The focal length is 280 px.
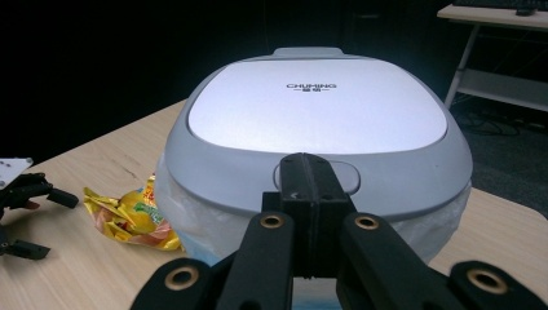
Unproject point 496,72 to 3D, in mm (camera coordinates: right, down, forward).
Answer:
(1368, -501, 1707)

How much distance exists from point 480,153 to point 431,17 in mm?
844

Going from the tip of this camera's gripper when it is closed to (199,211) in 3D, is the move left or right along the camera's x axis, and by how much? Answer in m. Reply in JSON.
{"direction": "left", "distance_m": 0.047}

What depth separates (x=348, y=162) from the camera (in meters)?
0.140

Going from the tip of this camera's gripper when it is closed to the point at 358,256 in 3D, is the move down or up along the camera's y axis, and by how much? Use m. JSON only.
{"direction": "down", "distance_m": 0.017}

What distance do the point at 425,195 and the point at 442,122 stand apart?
0.201ft

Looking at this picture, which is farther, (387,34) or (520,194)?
(387,34)

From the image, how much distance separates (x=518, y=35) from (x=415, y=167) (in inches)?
80.19

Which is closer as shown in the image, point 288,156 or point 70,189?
point 288,156

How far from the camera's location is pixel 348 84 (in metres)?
0.205

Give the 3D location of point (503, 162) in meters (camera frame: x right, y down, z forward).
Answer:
(1.287, 0.041, 1.560)

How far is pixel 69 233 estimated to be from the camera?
16.60 inches

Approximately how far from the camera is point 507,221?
41.4 cm

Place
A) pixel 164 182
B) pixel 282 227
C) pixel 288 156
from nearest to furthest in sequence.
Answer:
pixel 282 227
pixel 288 156
pixel 164 182

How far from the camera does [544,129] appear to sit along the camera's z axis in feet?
5.884

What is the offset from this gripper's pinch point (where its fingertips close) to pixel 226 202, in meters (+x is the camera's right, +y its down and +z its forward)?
(-0.030, 0.015, 0.017)

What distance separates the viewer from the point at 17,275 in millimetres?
370

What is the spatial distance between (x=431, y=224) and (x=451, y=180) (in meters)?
0.024

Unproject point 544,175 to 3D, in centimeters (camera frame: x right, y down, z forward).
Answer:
(142.6, 10.7, 146.9)

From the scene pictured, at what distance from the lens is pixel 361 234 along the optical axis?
67 millimetres

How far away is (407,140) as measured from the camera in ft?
0.496

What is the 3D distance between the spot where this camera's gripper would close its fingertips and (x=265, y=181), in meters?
0.026

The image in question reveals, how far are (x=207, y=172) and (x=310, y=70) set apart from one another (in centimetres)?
13.2

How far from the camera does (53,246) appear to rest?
1.328ft

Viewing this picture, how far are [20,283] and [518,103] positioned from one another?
208.9 centimetres

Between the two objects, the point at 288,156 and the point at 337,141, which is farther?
the point at 337,141

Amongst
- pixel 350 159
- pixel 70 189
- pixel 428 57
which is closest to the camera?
pixel 350 159
